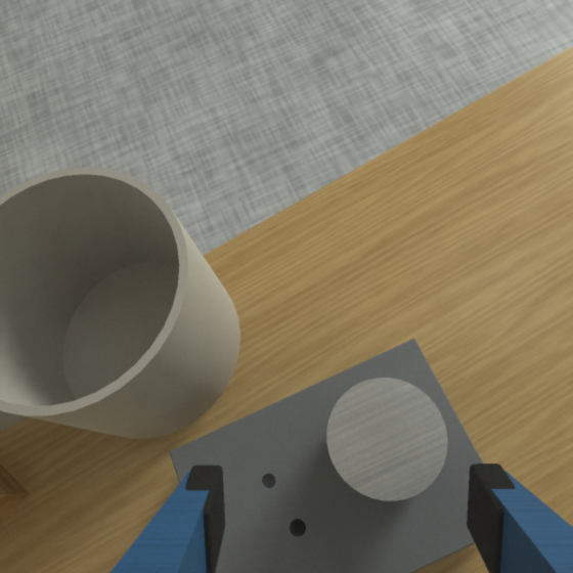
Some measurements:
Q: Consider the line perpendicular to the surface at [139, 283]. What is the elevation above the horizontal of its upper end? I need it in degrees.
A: 90
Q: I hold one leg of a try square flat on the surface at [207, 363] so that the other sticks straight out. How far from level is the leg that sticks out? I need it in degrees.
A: 0
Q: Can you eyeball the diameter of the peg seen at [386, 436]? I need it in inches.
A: 1.4
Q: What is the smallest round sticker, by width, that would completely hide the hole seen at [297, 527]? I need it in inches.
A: 0.2
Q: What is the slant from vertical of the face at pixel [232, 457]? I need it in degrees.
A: 90
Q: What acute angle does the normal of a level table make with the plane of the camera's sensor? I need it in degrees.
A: 68
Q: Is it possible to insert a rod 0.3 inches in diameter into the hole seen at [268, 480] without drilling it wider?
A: No.
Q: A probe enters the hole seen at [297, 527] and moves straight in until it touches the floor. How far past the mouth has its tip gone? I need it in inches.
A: 0.4
